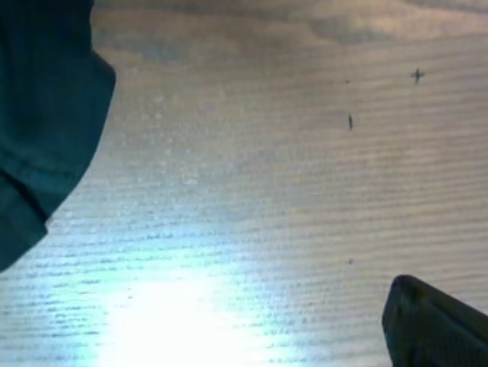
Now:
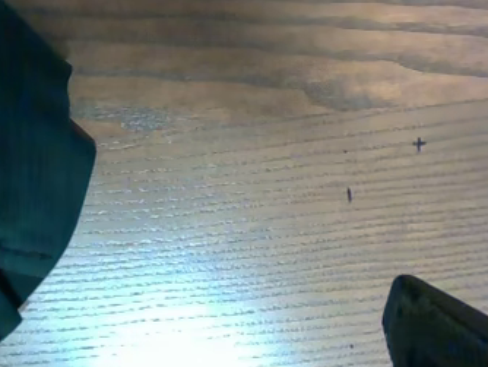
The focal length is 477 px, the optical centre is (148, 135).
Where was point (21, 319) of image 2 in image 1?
[46, 232]
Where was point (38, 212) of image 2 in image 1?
[62, 132]
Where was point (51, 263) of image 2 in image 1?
[74, 182]
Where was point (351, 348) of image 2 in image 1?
[350, 264]
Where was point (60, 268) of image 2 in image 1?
[82, 187]
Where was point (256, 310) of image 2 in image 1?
[262, 228]
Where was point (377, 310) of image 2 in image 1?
[375, 230]
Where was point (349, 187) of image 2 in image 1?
[351, 115]
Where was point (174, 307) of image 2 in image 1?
[186, 225]
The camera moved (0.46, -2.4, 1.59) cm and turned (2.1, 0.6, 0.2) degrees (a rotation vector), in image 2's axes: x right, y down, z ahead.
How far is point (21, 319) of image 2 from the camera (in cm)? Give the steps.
Same point in image 1: (46, 232)
Lens distortion: small
Without the rotation = (46, 232) rotated by (-2.1, -0.6, -0.2) degrees = (40, 251)
Shift in y = 251 − 319 = -68 px
Pixels from centre = 251 − 135 = 116 px
Depth = (focal length × move down − pixels from centre × move ahead) / shift = (477 × (-2.4) − 116 × 1.59) / (-68) = (-1144.8 − 184.44) / (-68) = -1329.24 / (-68) = 19.5 cm
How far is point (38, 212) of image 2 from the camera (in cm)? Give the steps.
Same point in image 1: (62, 132)
Lens distortion: small
Without the rotation = (62, 132) rotated by (-2.1, -0.6, -0.2) degrees = (57, 150)
Shift in y = 150 − 212 = -62 px
Pixels from centre = 150 − 135 = 15 px
Depth = (focal length × move down − pixels from centre × move ahead) / shift = (477 × (-2.4) − 15 × 1.59) / (-62) = (-1144.8 − 23.85) / (-62) = -1168.65 / (-62) = 18.8 cm
